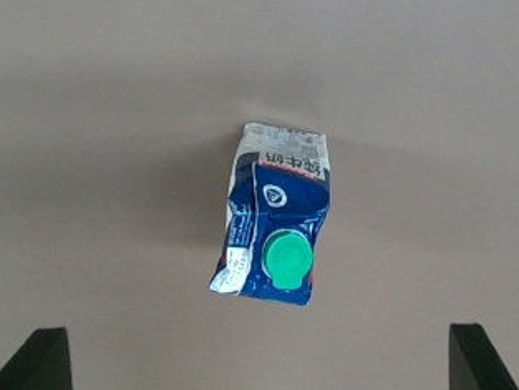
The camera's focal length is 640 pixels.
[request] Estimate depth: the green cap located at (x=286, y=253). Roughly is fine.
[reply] approx. 41 cm
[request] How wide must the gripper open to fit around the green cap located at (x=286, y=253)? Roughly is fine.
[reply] approx. 3 cm
